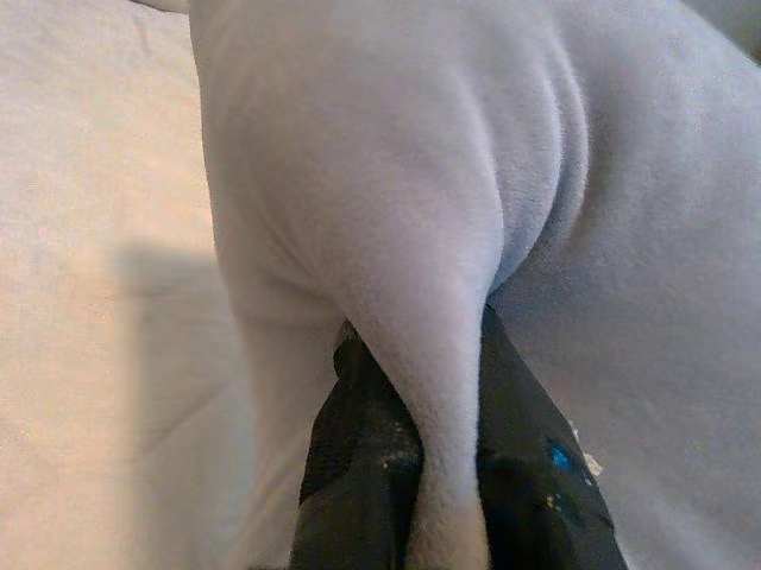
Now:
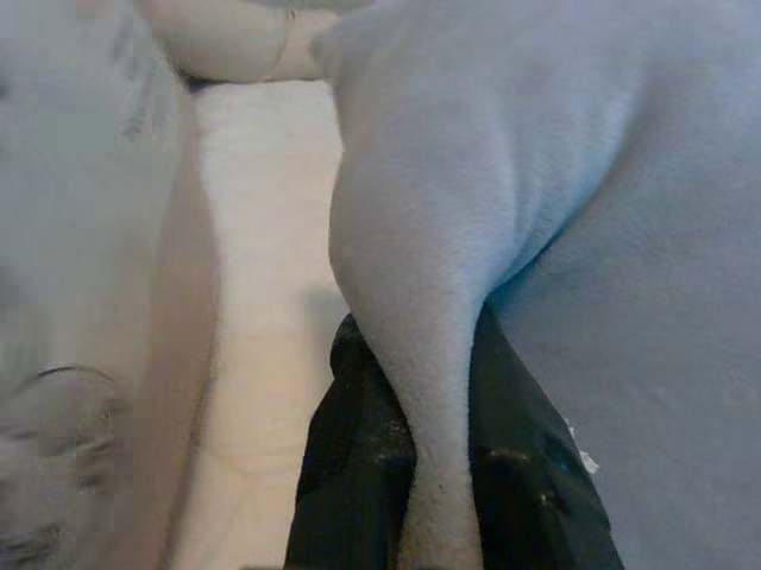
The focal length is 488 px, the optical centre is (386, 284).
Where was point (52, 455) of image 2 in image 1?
out of view
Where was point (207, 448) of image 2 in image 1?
out of view
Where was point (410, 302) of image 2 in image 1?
moved
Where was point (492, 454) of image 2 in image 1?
on the gripper
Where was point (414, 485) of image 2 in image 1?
on the gripper
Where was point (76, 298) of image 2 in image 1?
out of view
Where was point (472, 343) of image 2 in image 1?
on the gripper
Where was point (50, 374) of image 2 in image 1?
out of view
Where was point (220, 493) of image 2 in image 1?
out of view
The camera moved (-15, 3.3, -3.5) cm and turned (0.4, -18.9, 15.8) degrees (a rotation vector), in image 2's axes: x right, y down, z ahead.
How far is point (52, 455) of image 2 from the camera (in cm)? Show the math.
In image 1: out of view, so can't triangulate
Depth ≈ 19.1 cm
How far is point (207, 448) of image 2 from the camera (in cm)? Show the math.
In image 1: out of view, so can't triangulate
Depth ≈ 29.6 cm
